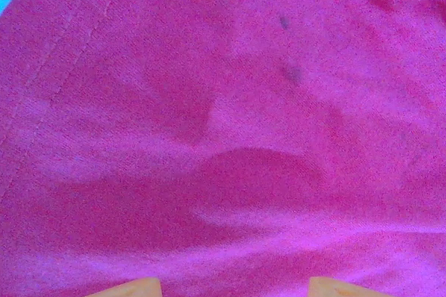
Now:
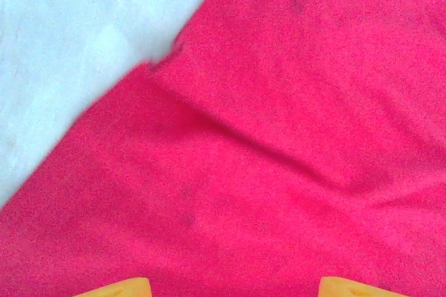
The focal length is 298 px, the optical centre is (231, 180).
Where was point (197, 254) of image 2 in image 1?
[317, 92]
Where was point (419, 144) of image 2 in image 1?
out of view
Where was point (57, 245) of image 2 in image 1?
[101, 53]
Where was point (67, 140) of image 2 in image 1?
out of view
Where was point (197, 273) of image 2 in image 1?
[316, 126]
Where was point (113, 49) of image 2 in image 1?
out of view
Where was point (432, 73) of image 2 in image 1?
out of view
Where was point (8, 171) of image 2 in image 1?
out of view
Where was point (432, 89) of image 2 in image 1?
out of view
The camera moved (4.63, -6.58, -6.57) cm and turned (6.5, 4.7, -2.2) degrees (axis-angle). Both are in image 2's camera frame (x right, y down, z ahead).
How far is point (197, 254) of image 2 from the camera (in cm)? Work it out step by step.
In image 1: (317, 92)
Lens distortion: small
Without the rotation = (317, 92) rotated by (-6.5, -4.7, 2.2) degrees = (292, 132)
Disparity in y = 132 - 254 = -122 px
Pixels from centre = 132 - 180 = -48 px
Depth = (focal length * move down - pixels from centre * move ahead) / disparity = (298 * (-6.58) - (-48) * (-6.57)) / (-122) = (-1960.84 - 315.36) / (-122) = -2276.2 / (-122) = 18.7 cm
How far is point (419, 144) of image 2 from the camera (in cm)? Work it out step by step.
In image 1: out of view, so can't triangulate
Depth ~ 24.1 cm
